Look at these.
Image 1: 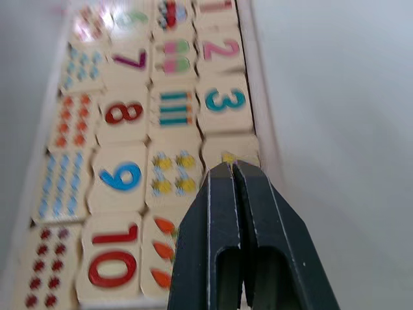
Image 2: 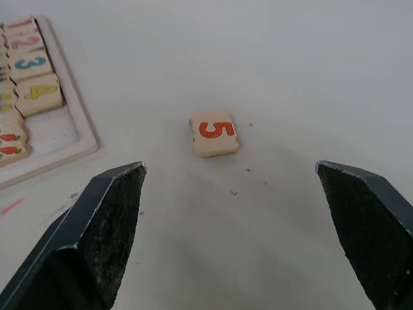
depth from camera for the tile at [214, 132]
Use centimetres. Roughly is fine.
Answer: approx. 15 centimeters
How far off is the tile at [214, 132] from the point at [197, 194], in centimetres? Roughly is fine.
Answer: approx. 4 centimeters
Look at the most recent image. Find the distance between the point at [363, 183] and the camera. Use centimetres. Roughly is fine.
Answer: approx. 7 centimeters
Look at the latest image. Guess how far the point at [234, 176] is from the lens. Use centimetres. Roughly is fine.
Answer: approx. 14 centimeters
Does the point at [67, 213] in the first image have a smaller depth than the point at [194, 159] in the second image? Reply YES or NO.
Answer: YES
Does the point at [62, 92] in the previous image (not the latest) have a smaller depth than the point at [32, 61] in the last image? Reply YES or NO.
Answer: YES
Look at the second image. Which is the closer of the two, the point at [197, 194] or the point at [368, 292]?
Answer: the point at [368, 292]
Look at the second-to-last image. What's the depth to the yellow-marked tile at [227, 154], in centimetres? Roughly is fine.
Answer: approx. 12 centimeters
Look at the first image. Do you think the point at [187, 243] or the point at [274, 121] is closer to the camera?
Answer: the point at [187, 243]
